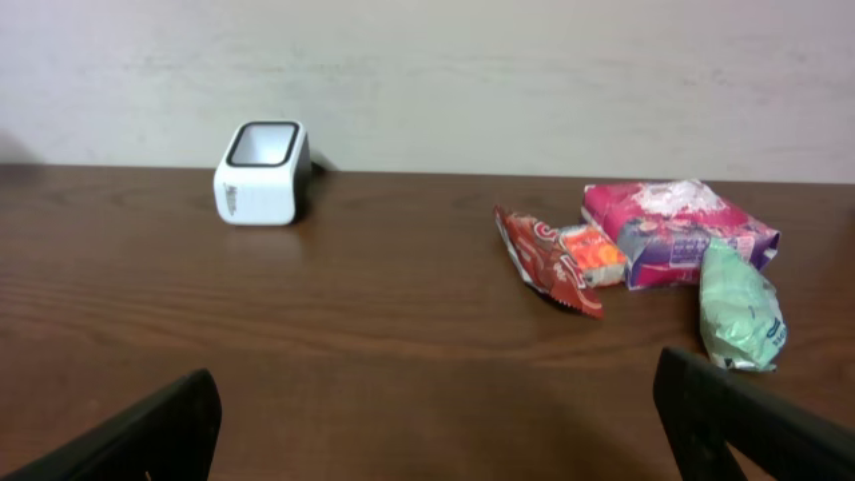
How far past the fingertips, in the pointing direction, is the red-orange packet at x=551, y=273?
10 inches
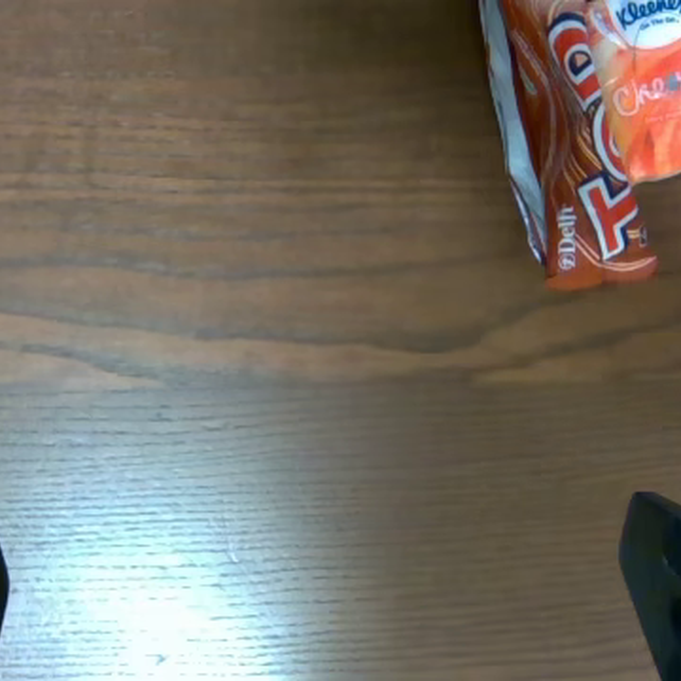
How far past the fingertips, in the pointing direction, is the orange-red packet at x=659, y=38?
7 inches
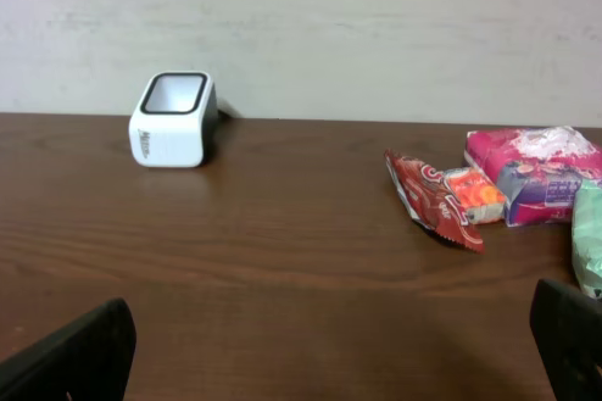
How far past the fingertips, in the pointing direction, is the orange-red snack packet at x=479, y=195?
11 inches
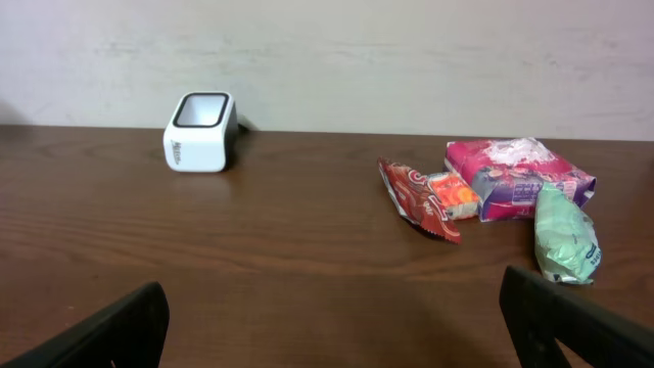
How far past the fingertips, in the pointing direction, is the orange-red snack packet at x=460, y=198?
11 inches
